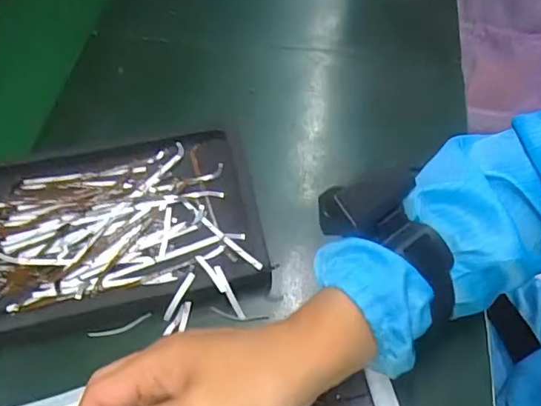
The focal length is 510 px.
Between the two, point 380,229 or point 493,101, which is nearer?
point 380,229

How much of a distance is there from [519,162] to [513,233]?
0.06 meters

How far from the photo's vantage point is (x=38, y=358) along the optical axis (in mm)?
382

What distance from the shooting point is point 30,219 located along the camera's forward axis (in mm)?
424

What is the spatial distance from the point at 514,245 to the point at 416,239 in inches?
2.51

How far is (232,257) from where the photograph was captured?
0.40 m

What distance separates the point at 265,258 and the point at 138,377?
0.13m

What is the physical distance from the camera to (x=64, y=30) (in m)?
1.25

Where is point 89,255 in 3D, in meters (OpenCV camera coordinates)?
(-0.131, 0.040, 0.403)

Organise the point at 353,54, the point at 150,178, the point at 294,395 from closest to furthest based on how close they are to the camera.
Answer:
the point at 294,395 → the point at 150,178 → the point at 353,54

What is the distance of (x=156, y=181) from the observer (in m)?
0.43

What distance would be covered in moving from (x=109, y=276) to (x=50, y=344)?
6.0 cm

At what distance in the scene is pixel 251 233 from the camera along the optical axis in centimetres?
41.6

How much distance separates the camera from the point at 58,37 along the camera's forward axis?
1.27m

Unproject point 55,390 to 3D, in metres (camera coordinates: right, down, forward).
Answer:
(-0.140, 0.126, 0.364)

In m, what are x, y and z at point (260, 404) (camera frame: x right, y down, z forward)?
(-0.004, 0.103, 0.263)

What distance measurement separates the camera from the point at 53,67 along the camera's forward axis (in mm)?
1357

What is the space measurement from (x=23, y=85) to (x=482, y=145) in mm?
1336

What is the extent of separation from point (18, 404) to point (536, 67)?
34.70 inches

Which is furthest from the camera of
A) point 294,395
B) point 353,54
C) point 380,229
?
point 353,54

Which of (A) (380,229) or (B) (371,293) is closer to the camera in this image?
(B) (371,293)

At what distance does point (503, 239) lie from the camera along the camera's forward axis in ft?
1.00
